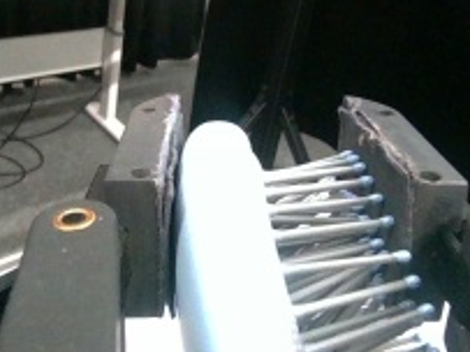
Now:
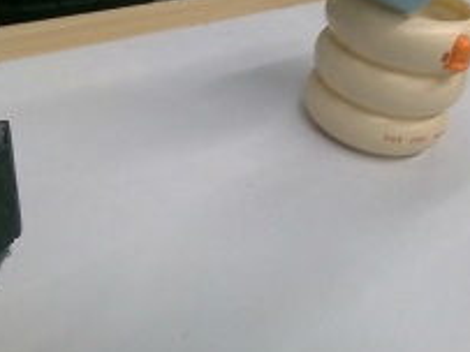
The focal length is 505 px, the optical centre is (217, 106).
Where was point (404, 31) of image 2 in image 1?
out of view
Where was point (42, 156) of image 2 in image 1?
out of view
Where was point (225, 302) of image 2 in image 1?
out of view
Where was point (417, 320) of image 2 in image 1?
out of view
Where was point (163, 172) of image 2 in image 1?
out of view
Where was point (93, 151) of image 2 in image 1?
out of view
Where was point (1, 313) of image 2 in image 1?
out of view
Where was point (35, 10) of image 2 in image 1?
out of view
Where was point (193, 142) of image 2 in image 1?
out of view
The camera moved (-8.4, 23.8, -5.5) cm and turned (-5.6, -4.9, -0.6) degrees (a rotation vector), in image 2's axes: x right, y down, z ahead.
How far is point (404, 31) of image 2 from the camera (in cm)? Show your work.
In image 1: out of view, so can't triangulate
Estimated depth ≈ 29.1 cm
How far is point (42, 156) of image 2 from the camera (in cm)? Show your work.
In image 1: out of view, so can't triangulate
Estimated depth ≈ 29.6 cm
